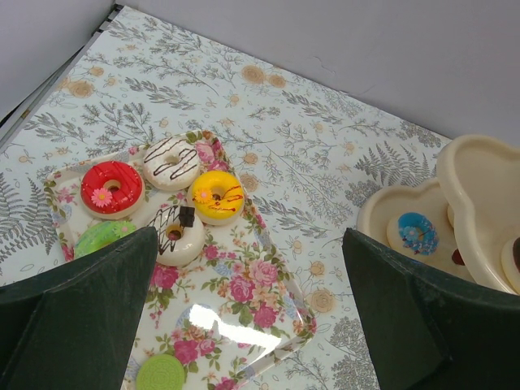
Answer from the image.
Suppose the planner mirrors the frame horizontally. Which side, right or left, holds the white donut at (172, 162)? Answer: Right
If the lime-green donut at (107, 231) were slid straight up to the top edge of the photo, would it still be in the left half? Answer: Yes
